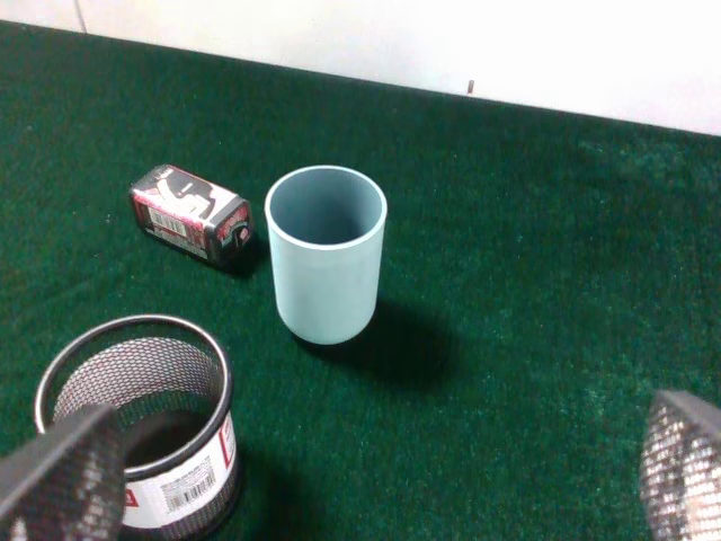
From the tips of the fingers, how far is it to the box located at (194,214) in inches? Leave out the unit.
15
